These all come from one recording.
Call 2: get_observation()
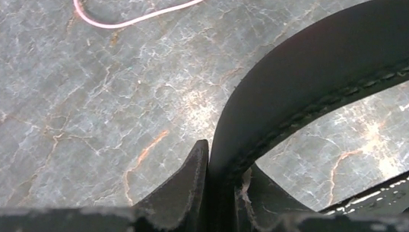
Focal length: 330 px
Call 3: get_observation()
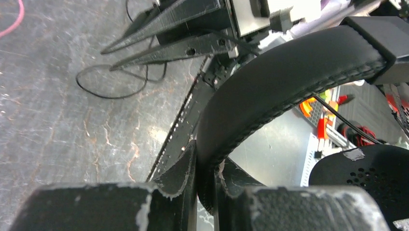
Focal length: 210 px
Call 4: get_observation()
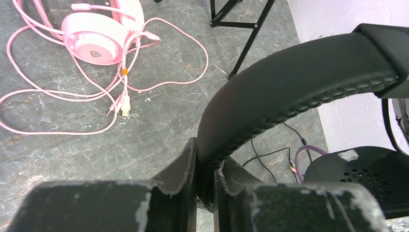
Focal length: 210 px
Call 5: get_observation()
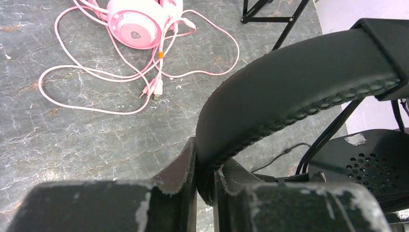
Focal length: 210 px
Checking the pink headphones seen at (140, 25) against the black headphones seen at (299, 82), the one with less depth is the black headphones.
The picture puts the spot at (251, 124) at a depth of 7.8 centimeters.
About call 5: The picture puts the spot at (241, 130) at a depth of 8.0 centimeters.
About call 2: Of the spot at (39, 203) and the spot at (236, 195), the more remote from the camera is the spot at (39, 203).
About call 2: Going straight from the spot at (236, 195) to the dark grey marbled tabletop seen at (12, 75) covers 38.8 centimeters.
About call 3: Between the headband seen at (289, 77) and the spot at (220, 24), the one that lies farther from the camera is the spot at (220, 24).
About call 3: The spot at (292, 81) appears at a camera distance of 7.4 centimeters.
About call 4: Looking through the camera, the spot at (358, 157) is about 18.1 centimeters away.
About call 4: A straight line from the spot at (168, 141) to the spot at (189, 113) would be 8.5 centimeters long.
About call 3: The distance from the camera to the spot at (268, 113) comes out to 7.6 centimeters.
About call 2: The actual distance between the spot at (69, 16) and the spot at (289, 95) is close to 35.7 centimeters.
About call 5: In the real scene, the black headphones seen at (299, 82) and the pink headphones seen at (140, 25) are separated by 34.5 centimeters, point to point.
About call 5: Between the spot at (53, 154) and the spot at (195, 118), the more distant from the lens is the spot at (195, 118).
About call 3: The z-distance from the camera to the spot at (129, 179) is 44.5 centimeters.
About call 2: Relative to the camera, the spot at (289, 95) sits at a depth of 7.9 centimeters.
